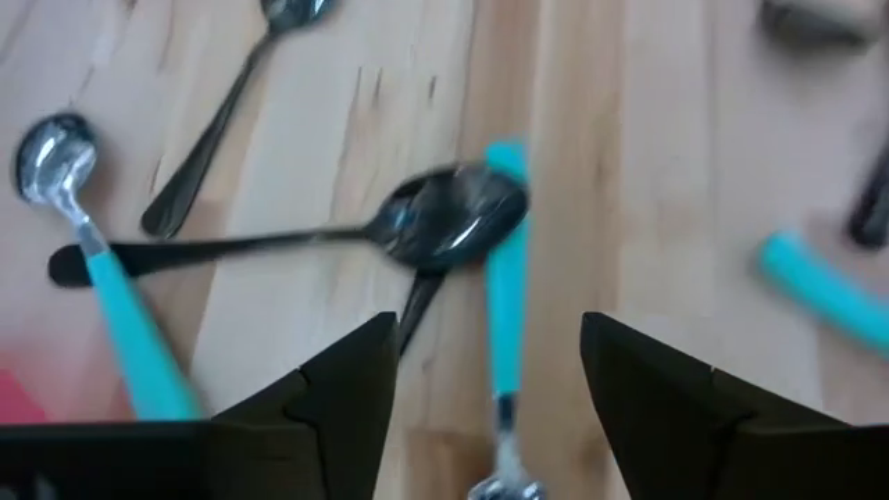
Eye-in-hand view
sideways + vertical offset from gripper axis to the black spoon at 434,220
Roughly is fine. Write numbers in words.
sixteen millimetres to the left / six millimetres up
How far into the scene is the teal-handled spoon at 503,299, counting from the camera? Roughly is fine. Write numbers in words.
one hundred eighty-seven millimetres
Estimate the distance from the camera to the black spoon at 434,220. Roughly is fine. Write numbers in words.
one hundred eighty-one millimetres
